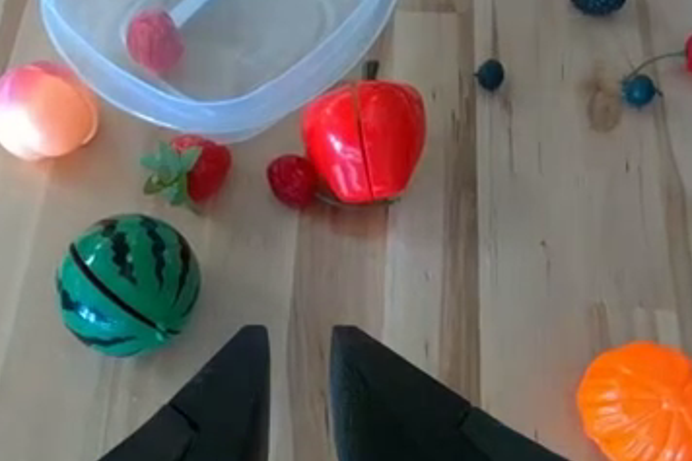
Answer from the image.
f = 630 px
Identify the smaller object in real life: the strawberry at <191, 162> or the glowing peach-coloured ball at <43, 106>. The strawberry.
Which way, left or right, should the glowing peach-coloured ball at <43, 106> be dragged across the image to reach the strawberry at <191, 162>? Right.
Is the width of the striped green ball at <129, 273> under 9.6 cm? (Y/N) Y.
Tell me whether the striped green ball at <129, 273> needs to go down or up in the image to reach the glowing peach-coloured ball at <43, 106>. Up.
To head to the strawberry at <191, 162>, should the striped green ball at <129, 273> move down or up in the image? Up.
